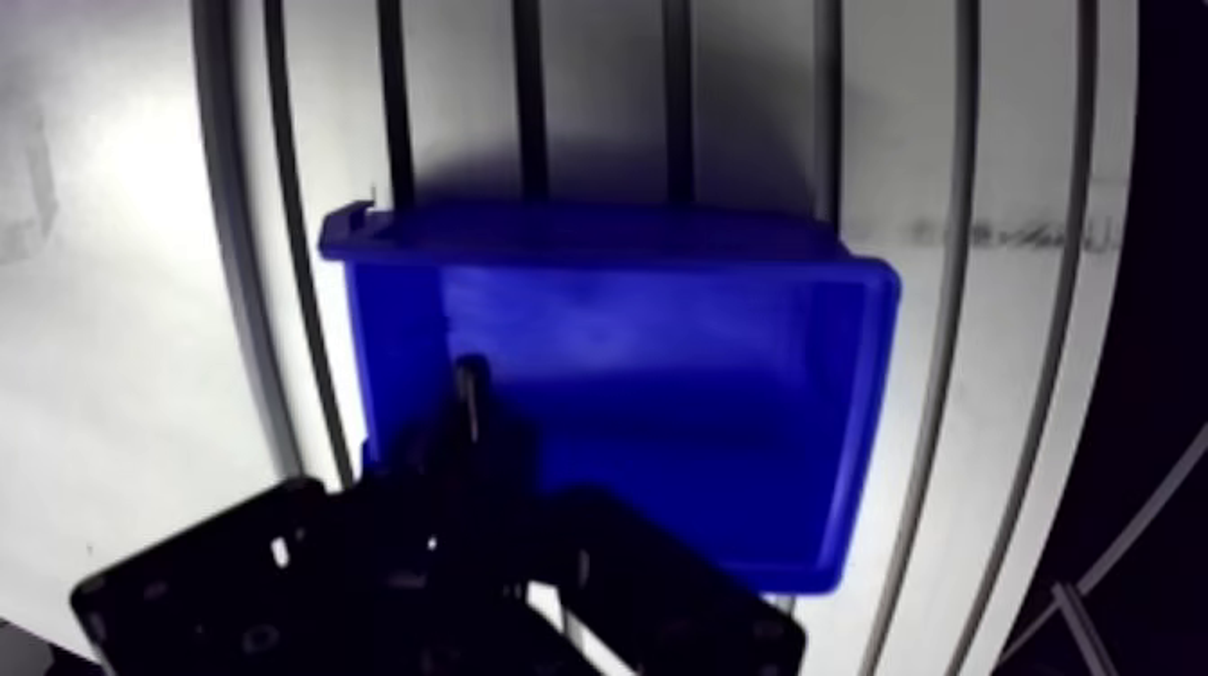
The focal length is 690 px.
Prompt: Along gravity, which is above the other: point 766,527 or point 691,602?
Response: Point 691,602

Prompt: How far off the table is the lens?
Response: 22.6 centimeters

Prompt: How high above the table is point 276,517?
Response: 13.7 centimeters

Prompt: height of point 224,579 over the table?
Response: 15.2 centimeters

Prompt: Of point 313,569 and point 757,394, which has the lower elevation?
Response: Point 757,394

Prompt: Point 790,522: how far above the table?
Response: 4.7 centimeters

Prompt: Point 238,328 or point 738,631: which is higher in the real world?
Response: Point 738,631

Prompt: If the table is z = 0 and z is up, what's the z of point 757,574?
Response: 6.9 centimeters

